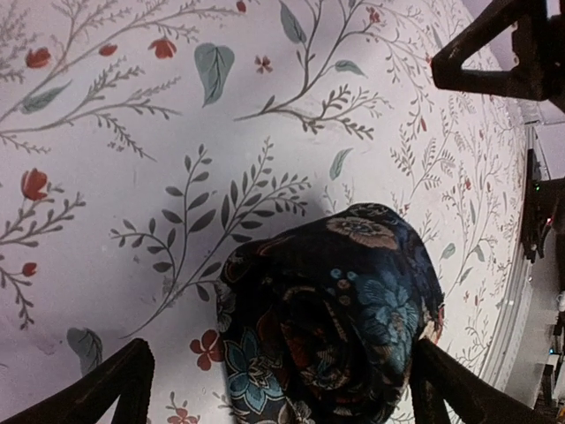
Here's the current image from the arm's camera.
[request] i need the depth for pixel <390, 380>
[cm] A rough figure will do.
[reply] Maybe 7 cm.
[request] What's the camera-distance offset of pixel <525, 270> beyond pixel <226, 103>, in cm? A rough figure will do.
[reply] 20 cm.
[request] Please report the distance between the lens and pixel <388, 377>. [cm] A rough figure will do.
[reply] It's about 7 cm away.
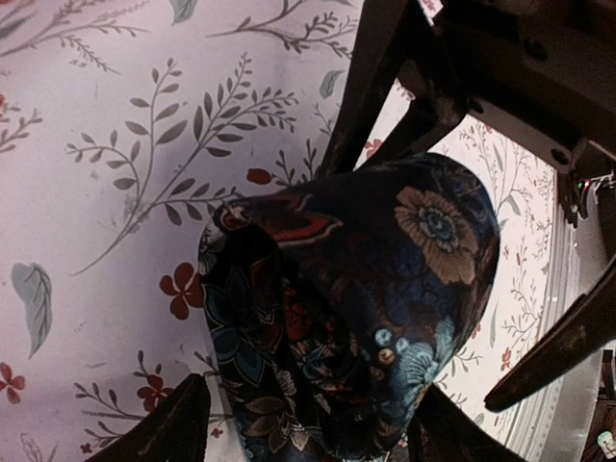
[request] i need the depth for pixel <511, 449>
[cm] A rough figure will do.
[reply] Maybe 20 cm.
[request] Please report the distance between the lens and pixel <81, 135>. [cm] A rough figure will do.
[reply] It's about 9 cm away.
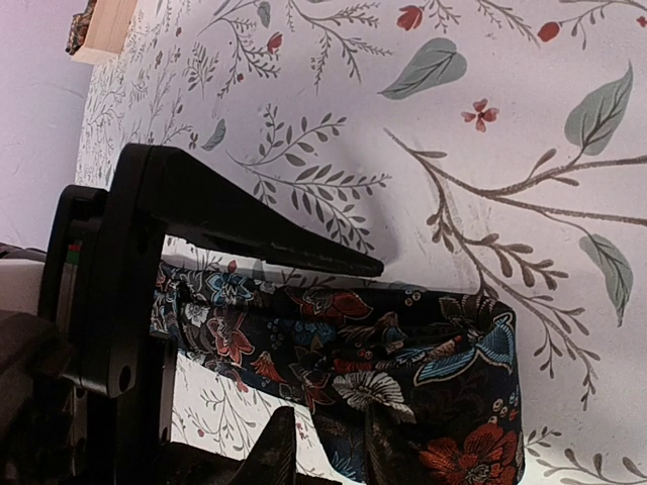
[request] i need the depth for pixel <590, 393>
[cm] A rough figure will do.
[reply] Maybe 7 cm.
[request] Please report the distance between the lens and pixel <557, 124>. [cm] A rough figure will do.
[reply] It's about 8 cm away.
